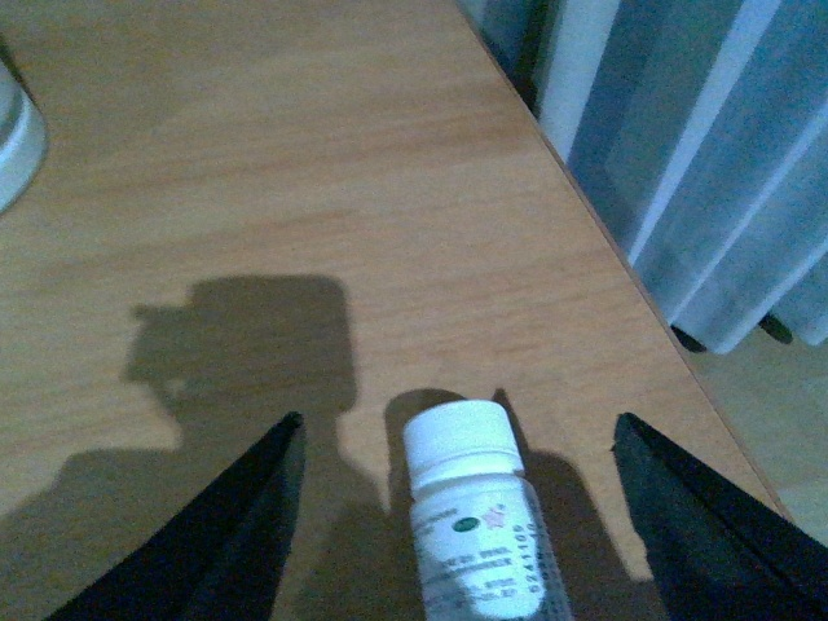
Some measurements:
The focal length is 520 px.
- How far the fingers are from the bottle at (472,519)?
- ~25 mm
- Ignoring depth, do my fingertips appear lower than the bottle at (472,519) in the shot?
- no
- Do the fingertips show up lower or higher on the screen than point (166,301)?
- lower
